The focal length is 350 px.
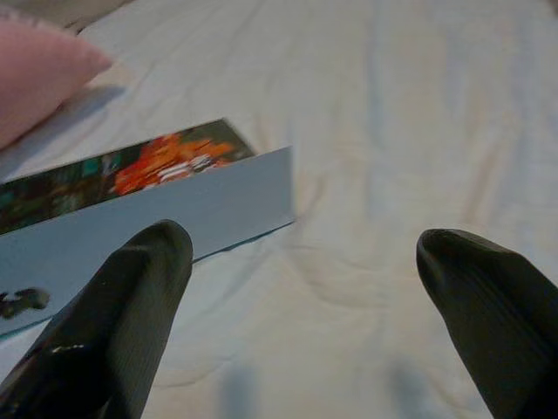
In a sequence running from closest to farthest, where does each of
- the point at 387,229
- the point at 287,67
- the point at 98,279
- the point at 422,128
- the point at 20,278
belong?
1. the point at 98,279
2. the point at 20,278
3. the point at 387,229
4. the point at 422,128
5. the point at 287,67

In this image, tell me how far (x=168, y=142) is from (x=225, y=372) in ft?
0.584

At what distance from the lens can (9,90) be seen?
10.84 inches

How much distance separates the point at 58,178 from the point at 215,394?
0.621 feet

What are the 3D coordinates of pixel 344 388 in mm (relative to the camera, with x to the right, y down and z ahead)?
(32, 92, 176)

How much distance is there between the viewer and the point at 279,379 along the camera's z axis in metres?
0.181

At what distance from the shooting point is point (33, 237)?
182 mm

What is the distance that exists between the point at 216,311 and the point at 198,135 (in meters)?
0.145

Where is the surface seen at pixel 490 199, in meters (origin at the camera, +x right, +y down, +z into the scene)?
(0.151, -0.005, 0.252)

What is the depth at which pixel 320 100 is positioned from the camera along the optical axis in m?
0.379

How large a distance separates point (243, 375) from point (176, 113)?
29.3 cm

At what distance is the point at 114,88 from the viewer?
43.8 cm

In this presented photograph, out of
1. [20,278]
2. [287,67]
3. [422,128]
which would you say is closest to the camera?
[20,278]

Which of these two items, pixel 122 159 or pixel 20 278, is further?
pixel 122 159

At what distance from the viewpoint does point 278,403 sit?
0.175 metres

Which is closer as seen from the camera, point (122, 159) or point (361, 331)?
point (361, 331)

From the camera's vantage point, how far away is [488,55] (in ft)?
1.397

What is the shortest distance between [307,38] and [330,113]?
221 millimetres

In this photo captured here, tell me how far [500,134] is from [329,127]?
15.1 cm

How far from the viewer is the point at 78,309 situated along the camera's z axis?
6.1 cm

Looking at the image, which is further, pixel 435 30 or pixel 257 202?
pixel 435 30

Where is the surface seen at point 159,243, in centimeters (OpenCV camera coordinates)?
(-2.9, 0.9, 8.3)

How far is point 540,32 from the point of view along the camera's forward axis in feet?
1.498
